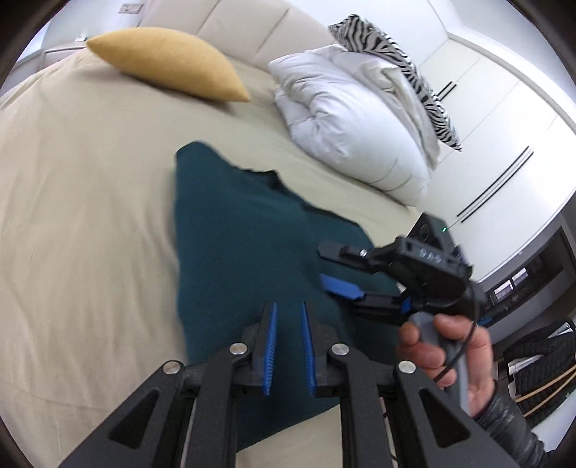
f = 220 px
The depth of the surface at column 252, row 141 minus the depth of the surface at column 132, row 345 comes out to 262mm.
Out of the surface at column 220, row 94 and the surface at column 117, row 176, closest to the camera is the surface at column 117, row 176.
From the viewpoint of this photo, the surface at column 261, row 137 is 412mm away.
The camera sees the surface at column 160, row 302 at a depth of 139mm.
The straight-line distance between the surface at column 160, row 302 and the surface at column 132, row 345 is 40mm.
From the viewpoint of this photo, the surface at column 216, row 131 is 324mm away.
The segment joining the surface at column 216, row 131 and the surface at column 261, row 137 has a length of 114mm.
